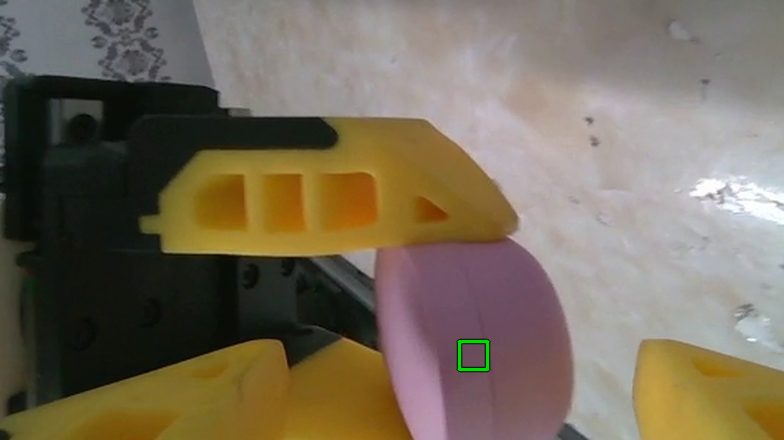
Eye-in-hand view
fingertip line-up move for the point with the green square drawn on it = right by 0.002 meters / up by 0.005 meters
